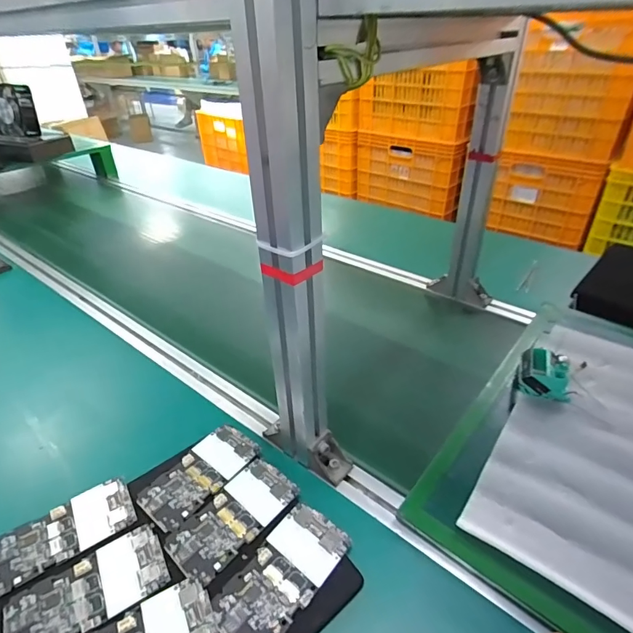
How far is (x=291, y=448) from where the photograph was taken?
19.26 inches

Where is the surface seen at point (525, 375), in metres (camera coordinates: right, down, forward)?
(0.272, 0.077, 0.540)

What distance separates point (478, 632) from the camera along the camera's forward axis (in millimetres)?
357

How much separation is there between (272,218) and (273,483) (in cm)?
29.3

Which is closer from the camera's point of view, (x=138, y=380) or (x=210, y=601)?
(x=210, y=601)

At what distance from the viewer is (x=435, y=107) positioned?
1.56m

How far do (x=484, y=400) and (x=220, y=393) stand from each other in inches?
14.08

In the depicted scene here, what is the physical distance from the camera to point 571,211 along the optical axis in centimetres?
147.0

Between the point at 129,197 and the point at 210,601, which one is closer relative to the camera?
the point at 210,601

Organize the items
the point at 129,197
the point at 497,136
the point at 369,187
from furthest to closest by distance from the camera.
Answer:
the point at 369,187 → the point at 129,197 → the point at 497,136

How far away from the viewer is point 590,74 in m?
1.18

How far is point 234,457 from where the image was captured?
0.49 m

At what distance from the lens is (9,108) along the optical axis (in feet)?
4.37

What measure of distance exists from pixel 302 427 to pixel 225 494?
0.359 feet

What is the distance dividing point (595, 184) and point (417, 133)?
2.190 ft

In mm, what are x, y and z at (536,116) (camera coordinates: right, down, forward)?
(687, -625, 1301)

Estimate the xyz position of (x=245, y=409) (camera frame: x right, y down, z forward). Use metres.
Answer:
(-0.097, 0.128, 0.570)

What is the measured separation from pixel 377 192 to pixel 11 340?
5.225 feet

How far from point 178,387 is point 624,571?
55.4cm

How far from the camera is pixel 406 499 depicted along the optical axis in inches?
17.57

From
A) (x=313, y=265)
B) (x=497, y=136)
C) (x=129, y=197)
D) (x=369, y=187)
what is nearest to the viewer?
(x=313, y=265)

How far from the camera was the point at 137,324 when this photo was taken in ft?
2.47

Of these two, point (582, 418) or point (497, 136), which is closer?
point (582, 418)
